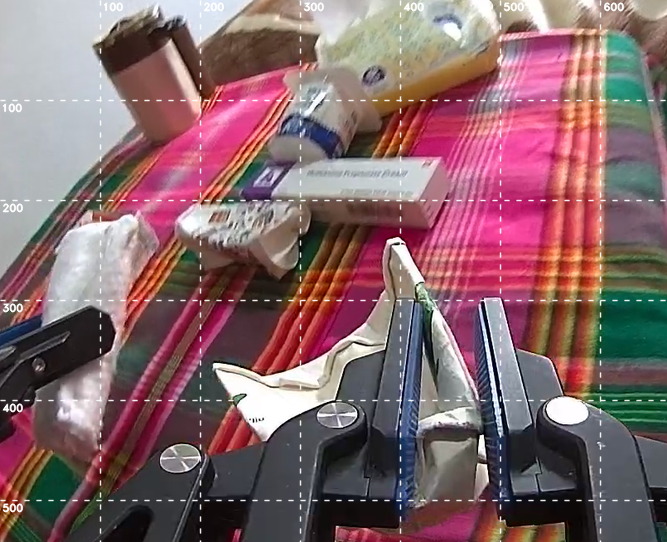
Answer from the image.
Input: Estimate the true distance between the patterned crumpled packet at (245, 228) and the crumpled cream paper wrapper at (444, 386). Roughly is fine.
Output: About 211 millimeters.
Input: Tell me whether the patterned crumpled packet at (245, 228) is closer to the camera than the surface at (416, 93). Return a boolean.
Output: true
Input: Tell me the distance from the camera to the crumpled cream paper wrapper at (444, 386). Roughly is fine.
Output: Estimated at 105 millimeters.
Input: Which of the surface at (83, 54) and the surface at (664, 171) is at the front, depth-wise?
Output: The surface at (664, 171) is closer.
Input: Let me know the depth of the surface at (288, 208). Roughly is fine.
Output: I'd say 287 millimeters.
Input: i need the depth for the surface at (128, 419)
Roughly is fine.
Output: I'd estimate 263 millimeters.
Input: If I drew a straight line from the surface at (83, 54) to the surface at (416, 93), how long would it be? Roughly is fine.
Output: Estimated: 1268 millimeters.
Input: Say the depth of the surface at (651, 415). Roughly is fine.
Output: The depth is 152 millimeters.
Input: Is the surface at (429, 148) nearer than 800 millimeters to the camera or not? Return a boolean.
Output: true
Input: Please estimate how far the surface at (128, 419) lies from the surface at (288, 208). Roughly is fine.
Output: 152 millimeters
